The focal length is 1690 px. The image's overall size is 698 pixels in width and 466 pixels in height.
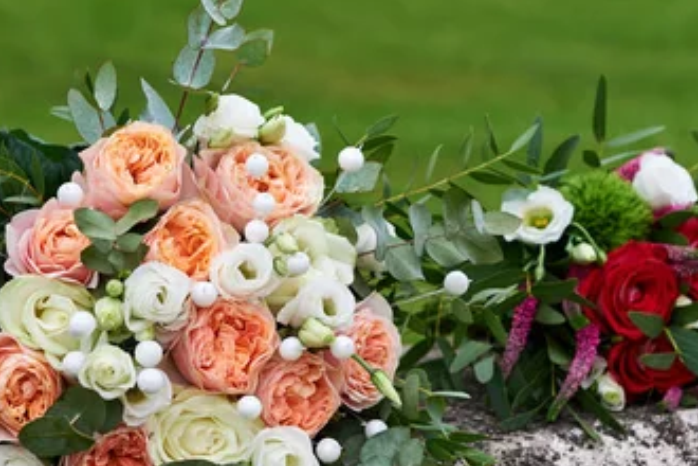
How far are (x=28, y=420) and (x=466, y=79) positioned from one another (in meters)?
11.3

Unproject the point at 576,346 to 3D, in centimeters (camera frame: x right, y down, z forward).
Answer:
(38, 19, 280)

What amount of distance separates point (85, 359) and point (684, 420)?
1.07 metres

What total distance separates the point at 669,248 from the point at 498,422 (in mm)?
416

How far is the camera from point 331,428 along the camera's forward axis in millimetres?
2461

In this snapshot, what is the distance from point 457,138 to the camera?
10769 millimetres

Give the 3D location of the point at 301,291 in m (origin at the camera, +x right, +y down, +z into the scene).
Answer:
(-0.07, 0.08, 2.31)

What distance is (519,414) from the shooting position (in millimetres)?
2774

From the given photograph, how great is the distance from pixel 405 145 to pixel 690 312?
777 centimetres

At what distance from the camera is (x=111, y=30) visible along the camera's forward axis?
1405 centimetres

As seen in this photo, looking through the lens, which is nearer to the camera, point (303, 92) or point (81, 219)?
point (81, 219)

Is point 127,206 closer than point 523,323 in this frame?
Yes

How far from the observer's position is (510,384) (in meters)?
2.80

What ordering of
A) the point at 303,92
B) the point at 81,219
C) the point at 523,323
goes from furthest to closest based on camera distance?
1. the point at 303,92
2. the point at 523,323
3. the point at 81,219

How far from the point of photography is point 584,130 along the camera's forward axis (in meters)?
10.8

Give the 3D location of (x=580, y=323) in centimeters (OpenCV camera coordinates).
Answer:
(38, 15, 275)

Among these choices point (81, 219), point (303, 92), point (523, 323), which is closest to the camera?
point (81, 219)

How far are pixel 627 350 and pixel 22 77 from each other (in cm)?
1031

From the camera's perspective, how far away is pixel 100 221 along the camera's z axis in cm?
225

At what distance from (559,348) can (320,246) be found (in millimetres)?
605

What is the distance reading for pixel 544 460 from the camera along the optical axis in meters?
2.63

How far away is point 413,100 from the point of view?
12.5 m

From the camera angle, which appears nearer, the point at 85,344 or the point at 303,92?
the point at 85,344
